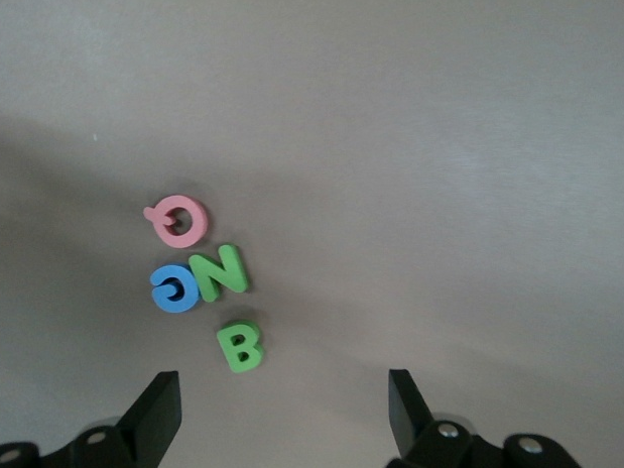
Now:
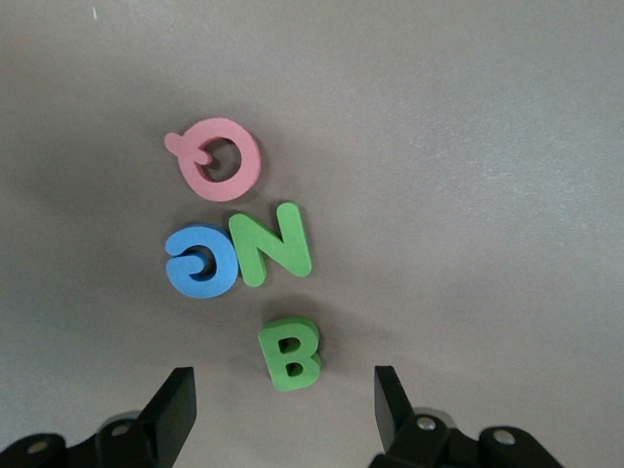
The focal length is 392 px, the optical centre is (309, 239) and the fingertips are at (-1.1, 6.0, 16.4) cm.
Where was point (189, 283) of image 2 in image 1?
[167, 303]
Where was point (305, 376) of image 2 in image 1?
[251, 361]
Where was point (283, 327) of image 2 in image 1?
[233, 327]
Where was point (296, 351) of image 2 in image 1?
[243, 343]
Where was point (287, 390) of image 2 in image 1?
[240, 371]
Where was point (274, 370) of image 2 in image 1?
[230, 358]
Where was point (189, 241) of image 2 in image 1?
[165, 275]
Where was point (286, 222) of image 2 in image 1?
[226, 257]
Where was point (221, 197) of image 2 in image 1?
[182, 245]
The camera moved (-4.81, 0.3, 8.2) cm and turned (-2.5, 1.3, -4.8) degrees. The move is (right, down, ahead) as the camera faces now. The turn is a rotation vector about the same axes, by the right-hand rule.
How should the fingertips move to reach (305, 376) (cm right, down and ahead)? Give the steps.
Same point in image 1: (251, 361)
Lens distortion: small
With the camera's turn undone = (251, 361) rotated by (2.5, -1.3, 4.8) degrees = (233, 337)
Disparity in x = 233 - 305 = -72 px
Pixels from centre = 233 - 309 = -76 px
Depth = (focal length * move right - pixels from centre * move ahead) / disparity = (392 * (-4.81) - (-76) * 8.2) / (-72) = (-1885.52 - (-623.2)) / (-72) = -1262.32 / (-72) = 17.5 cm
Right of the camera = (x - centre x) * depth / focal length = (305 - 309) * 17.5 / 392 = -0.2 cm
Down from the camera = (y - centre y) * depth / focal length = (376 - 239) * 17.5 / 392 = 6.1 cm
From the fingertips = (right, down, depth) - fingertips = (-0.2, 6.1, 17.5) - (-1.1, 6.0, 16.4) = (0.9, 0.1, 1.1) cm
If I closed now, would that point be between the fingertips? maybe
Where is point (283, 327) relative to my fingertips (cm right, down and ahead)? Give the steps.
Same point in image 1: (233, 327)
Lens distortion: small
With the camera's turn undone = (233, 327) rotated by (2.5, -1.3, 4.8) degrees = (218, 303)
Disparity in x = 218 - 283 = -65 px
Pixels from centre = 218 - 309 = -91 px
Depth = (focal length * move right - pixels from centre * move ahead) / disparity = (392 * (-4.81) - (-91) * 8.2) / (-65) = (-1885.52 - (-746.2)) / (-65) = -1139.32 / (-65) = 17.5 cm
Right of the camera = (x - centre x) * depth / focal length = (283 - 309) * 17.5 / 392 = -1.2 cm
Down from the camera = (y - centre y) * depth / focal length = (327 - 239) * 17.5 / 392 = 3.9 cm
From the fingertips = (right, down, depth) - fingertips = (-1.2, 3.9, 17.5) - (-1.1, 6.0, 16.4) = (-0.1, -2.1, 1.1) cm
If I closed now, would that point be between the fingertips? no
